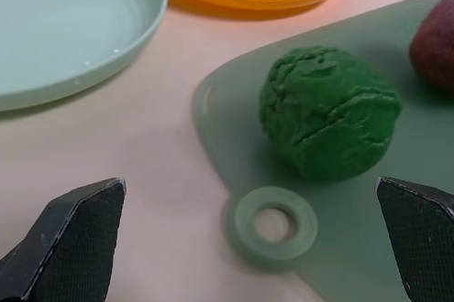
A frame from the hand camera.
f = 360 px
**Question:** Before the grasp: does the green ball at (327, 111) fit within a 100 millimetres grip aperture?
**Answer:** yes

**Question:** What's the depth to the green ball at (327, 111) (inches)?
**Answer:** 5.3 inches

